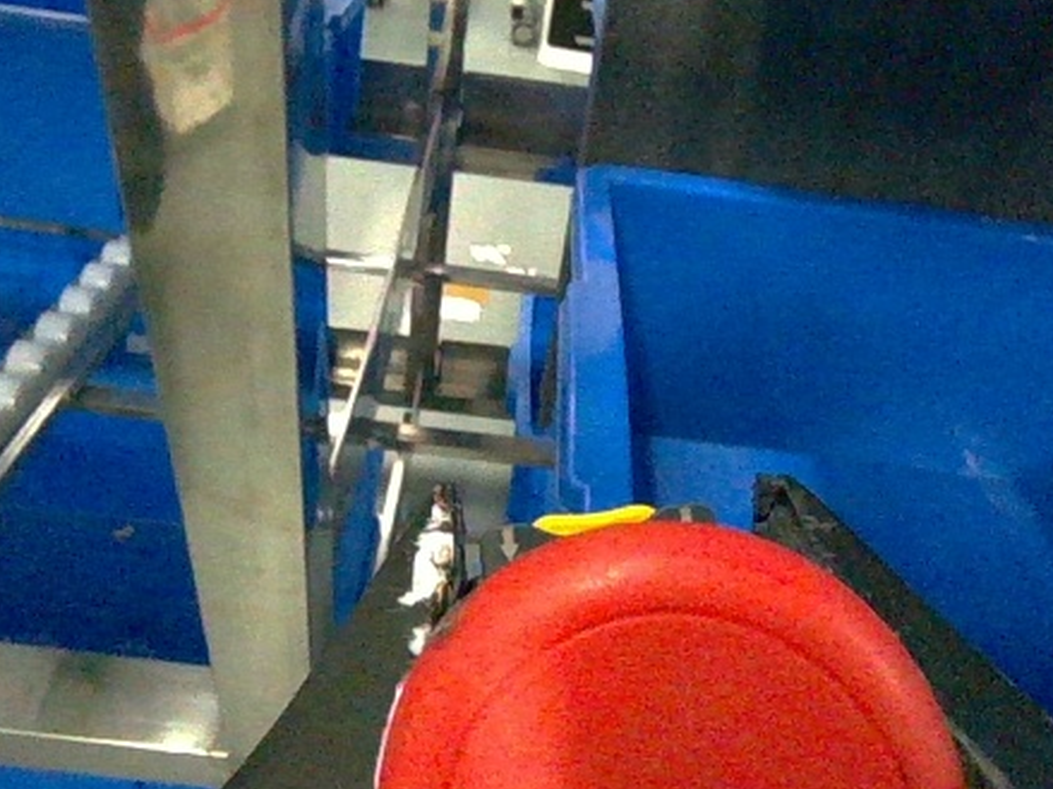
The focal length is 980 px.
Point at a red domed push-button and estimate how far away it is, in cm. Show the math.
Location: (660, 682)
Edges: (406, 685), (927, 685)
Size in pixels = 927 - 406 = 521 px
Actual size ≈ 3.4 cm
Depth = focal length × actual size / size in pixels = 980 × 3.4 / 521 = 6.4 cm
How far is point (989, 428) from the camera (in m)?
0.565
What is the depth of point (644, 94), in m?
0.480
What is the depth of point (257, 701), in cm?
35.1
